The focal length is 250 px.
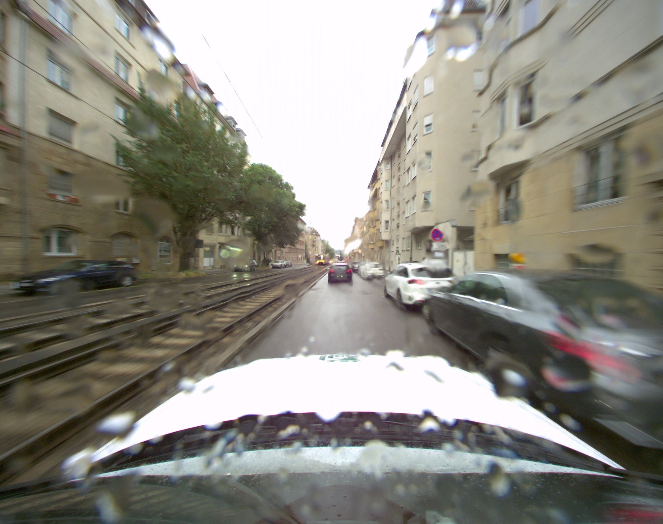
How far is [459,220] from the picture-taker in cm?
1722

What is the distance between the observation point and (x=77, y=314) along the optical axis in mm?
6677

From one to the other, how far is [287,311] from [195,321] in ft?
8.17

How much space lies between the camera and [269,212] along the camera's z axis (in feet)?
119

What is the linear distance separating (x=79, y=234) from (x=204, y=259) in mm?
14671

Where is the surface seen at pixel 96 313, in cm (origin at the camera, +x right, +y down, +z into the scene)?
(-696, 150, 721)

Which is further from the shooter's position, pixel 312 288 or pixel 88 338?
pixel 312 288

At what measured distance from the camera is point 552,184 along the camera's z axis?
763cm

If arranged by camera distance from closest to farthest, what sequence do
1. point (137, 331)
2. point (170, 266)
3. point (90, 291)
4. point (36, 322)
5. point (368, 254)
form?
point (137, 331), point (36, 322), point (90, 291), point (170, 266), point (368, 254)

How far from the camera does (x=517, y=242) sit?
917 cm

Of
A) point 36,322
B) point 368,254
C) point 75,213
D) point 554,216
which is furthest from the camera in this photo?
point 368,254

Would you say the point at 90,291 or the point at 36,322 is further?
the point at 90,291

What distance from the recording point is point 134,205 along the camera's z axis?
19618 millimetres

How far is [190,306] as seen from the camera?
28.3 feet

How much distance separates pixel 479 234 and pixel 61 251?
23631 millimetres

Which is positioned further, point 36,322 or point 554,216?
point 554,216

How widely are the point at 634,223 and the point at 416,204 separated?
43.7 feet

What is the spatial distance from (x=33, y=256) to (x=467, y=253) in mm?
23104

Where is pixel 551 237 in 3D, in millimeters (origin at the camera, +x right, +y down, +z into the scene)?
(6645, -697, 7666)

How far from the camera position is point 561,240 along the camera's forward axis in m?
7.32

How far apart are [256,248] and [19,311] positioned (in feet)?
137

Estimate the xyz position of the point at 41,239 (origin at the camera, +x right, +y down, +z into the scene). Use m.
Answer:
(-16.07, -1.13, 13.51)

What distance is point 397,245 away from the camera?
29.4 m
